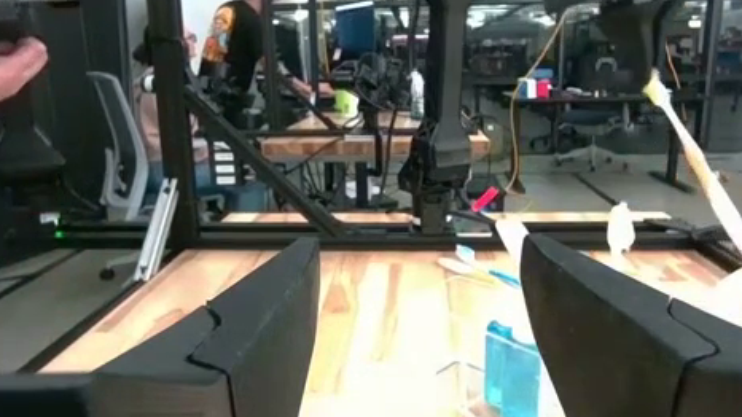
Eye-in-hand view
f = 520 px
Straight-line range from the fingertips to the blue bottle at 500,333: 30 centimeters.
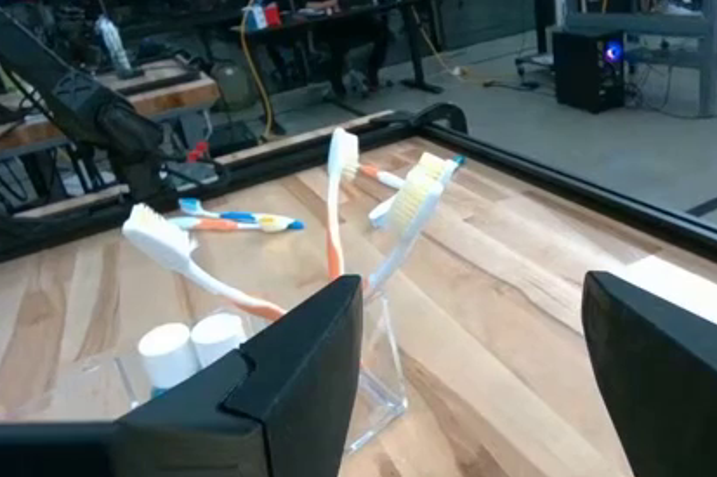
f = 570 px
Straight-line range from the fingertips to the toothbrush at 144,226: 17 centimeters.
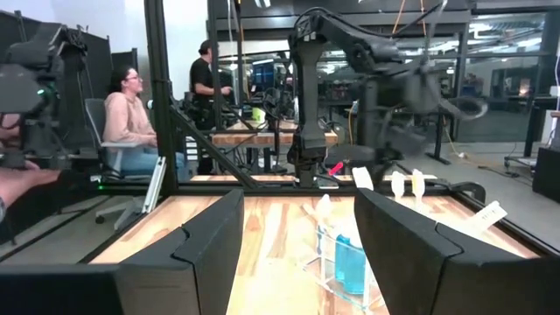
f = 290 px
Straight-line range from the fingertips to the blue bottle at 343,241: 30 centimeters.
